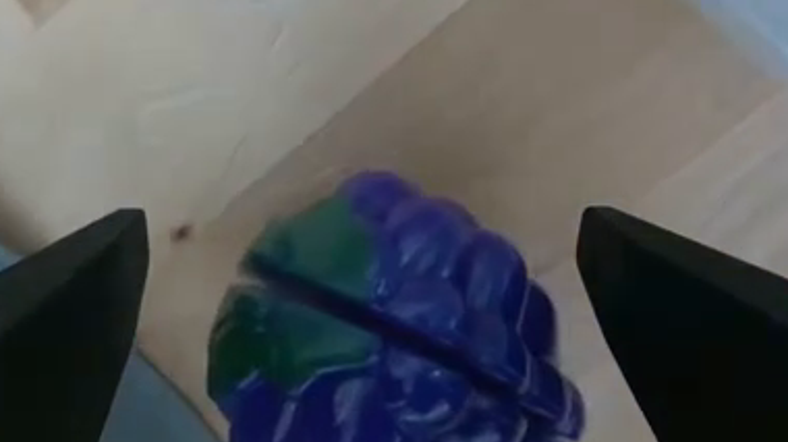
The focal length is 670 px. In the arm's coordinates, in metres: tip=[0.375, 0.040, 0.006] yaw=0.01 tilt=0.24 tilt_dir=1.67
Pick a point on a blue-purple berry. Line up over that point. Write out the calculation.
Blue-purple berry: pixel (390, 351)
Where the gripper would land: (370, 243)
Offset right in the image ≈ 0.000 m
Offset up in the image ≈ -0.005 m
Image right, in the arm's axes = (cos(yaw), sin(yaw)) = (cos(0.01), sin(0.01)) = (1.000, 0.010)
Image up, in the arm's axes = (-sin(yaw), cos(yaw)) = (-0.010, 1.000)
Move = offset right × image right + offset up × image up = 0.000 × (1.000, 0.010) + (-0.005) × (-0.010, 1.000) = (0.000, -0.005) m
Goal = tip + move = (0.375, 0.040) + (0.000, -0.005) = (0.375, 0.035) m
Distance to move = √(0.000² + (-0.005)²) = 0.005 m
Lined up before moving (within 0.02 m)? 0.005 < 0.02, so yes
